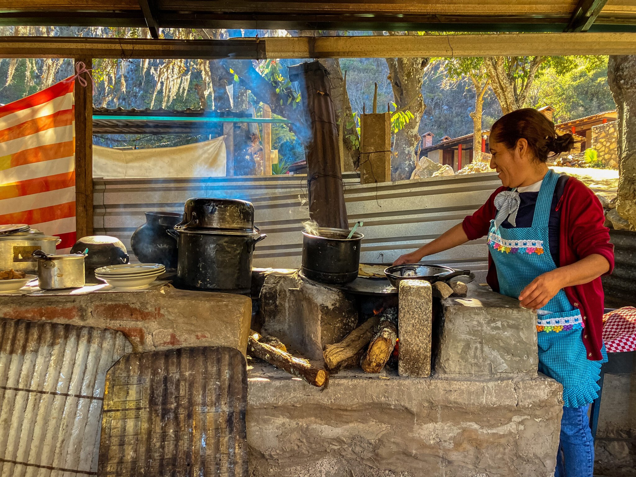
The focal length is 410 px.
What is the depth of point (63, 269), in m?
2.59
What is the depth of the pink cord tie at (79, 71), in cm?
435.5
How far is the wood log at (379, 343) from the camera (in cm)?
250.2
